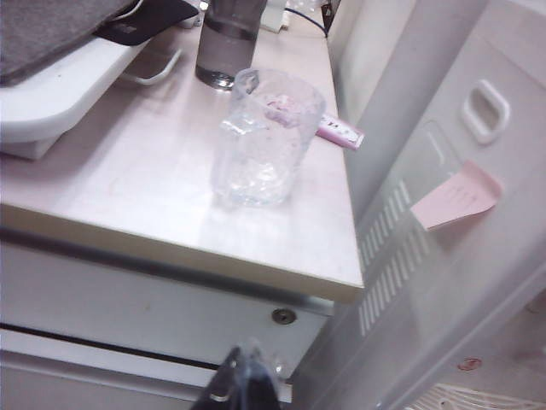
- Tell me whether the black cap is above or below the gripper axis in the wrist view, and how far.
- Up 4.7 cm.
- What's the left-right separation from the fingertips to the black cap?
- Left 14.3 cm.
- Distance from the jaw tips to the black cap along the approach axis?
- 41.1 cm.
